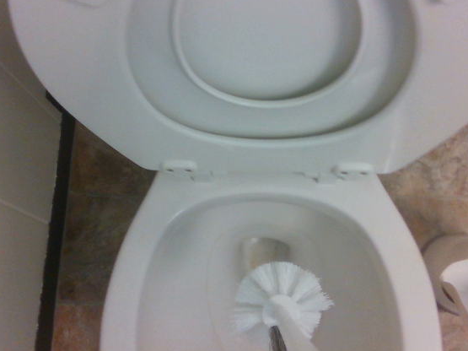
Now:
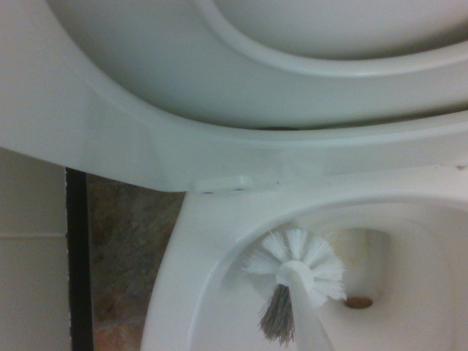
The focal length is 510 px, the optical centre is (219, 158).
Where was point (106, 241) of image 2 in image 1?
[76, 238]
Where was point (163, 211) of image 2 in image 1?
[124, 220]
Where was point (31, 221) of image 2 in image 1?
[29, 204]
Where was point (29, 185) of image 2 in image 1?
[33, 178]
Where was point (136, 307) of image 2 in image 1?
[91, 293]
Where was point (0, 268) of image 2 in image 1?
[6, 230]
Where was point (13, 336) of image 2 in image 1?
[5, 281]
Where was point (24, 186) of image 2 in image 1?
[29, 178]
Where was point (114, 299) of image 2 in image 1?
[74, 285]
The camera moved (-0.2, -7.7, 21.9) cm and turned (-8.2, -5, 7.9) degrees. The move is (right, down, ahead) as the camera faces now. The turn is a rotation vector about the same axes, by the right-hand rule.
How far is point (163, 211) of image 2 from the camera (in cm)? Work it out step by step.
Same point in image 1: (124, 220)
Lens distortion: small
Without the rotation = (124, 220) rotated by (8.2, 5, -7.9) degrees = (174, 156)
Shift in y = 156 - 211 = -55 px
Pixels from centre = 156 - 158 = -2 px
Depth = (focal length × move down - pixels from centre × move ahead) / shift = (510 × (-7.7) - (-2) × 21.9) / (-55) = (-3927 - (-43.8)) / (-55) = -3883.2 / (-55) = 70.6 cm
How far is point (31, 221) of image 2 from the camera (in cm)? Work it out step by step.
Same point in image 1: (29, 204)
Lens distortion: small
Without the rotation = (29, 204) rotated by (8.2, 5, -7.9) degrees = (82, 153)
Shift in y = 153 - 221 = -68 px
Pixels from centre = 153 - 158 = -5 px
Depth = (focal length × move down - pixels from centre × move ahead) / shift = (510 × (-7.7) - (-5) × 21.9) / (-68) = (-3927 - (-109.5)) / (-68) = -3817.5 / (-68) = 56.1 cm
